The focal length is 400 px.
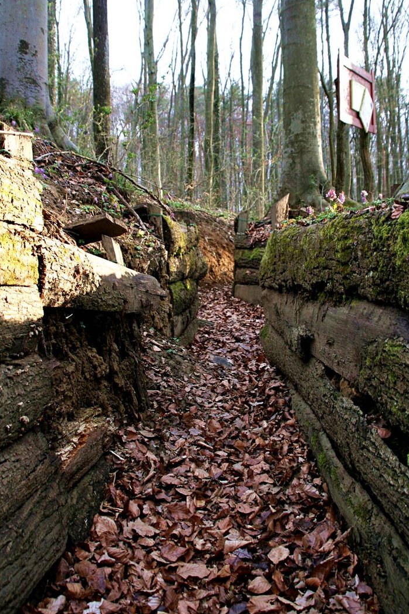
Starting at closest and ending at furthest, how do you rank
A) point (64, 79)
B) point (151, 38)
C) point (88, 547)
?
point (88, 547) < point (64, 79) < point (151, 38)

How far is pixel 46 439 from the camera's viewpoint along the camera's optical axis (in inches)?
99.3

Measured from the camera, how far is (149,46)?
55.7 ft

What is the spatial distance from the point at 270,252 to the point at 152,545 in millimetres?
3949

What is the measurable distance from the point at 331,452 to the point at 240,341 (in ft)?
13.5

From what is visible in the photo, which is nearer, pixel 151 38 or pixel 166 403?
pixel 166 403

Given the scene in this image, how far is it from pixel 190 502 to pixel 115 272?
6.65ft

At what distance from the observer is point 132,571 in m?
2.44

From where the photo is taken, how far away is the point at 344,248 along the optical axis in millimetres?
2871

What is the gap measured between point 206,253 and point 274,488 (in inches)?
358

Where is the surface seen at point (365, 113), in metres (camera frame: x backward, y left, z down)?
(-5.23, -2.19, -2.62)

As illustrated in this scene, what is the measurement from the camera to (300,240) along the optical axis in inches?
163

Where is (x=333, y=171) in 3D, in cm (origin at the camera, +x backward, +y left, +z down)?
(-666, -220, -233)

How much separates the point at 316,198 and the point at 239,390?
5046 millimetres

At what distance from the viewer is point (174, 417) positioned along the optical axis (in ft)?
13.8

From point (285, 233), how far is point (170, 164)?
17.7 m

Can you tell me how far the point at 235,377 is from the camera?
554 centimetres

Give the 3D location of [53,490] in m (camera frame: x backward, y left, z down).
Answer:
(-2.40, 0.89, 1.08)

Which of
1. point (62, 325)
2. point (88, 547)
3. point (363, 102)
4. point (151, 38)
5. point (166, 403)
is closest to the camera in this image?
point (88, 547)

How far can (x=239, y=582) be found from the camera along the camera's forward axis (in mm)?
2406

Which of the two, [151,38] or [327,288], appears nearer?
[327,288]

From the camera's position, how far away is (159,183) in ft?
44.8
